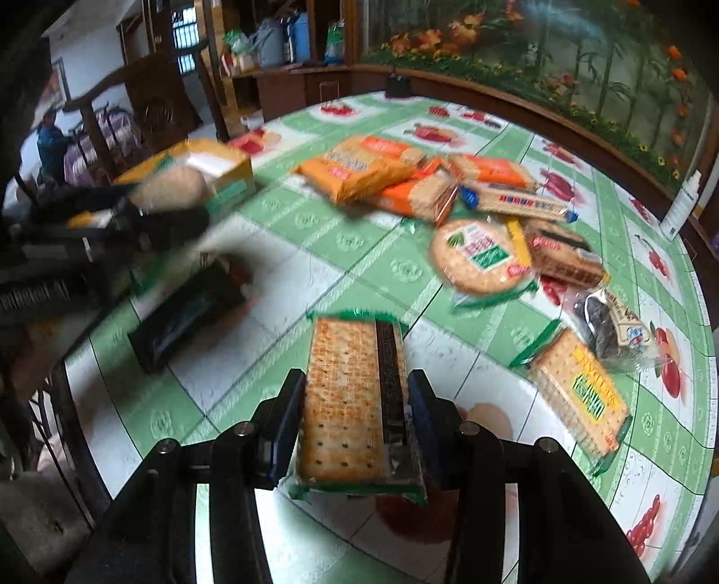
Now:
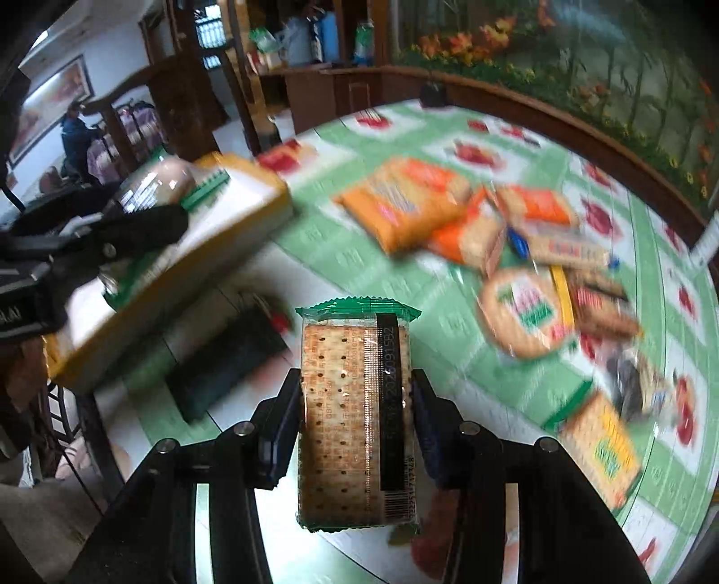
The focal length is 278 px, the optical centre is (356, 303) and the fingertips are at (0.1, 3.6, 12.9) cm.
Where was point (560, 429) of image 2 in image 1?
[529, 365]
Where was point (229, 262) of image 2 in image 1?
[195, 230]
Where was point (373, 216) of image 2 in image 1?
[326, 177]
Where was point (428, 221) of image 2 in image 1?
[377, 178]
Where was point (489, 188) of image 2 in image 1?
[443, 157]
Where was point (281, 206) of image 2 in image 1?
[243, 178]
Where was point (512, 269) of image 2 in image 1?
[464, 220]
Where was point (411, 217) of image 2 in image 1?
[359, 172]
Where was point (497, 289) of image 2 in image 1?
[448, 236]
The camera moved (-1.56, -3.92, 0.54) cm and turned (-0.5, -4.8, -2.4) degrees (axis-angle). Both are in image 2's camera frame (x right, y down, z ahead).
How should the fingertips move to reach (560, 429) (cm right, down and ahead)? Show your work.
Match in image 1: (529, 365)
Lens distortion: too large to triangulate
Depth by eye ≈ 12.5 cm
Right of the camera ≈ 12.8 cm
Down from the camera ≈ 7.9 cm
Offset = (right, down, depth) − fingertips = (12.8, 7.9, 12.5) − (0.1, 3.6, 12.9) = (12.7, 4.3, -0.4) cm
If I closed now, would that point be between the fingertips? no
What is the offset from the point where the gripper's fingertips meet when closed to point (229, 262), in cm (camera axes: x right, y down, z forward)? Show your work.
Match in image 1: (195, 230)
Lens distortion: too large to triangulate
Depth by eye ≈ 22.7 cm
Right of the camera ≈ -11.3 cm
Down from the camera ≈ -3.7 cm
Offset = (right, down, depth) − fingertips = (-11.3, -3.7, 22.7) − (0.1, 3.6, 12.9) = (-11.4, -7.3, 9.8) cm
If I closed now, would that point be between the fingertips? no
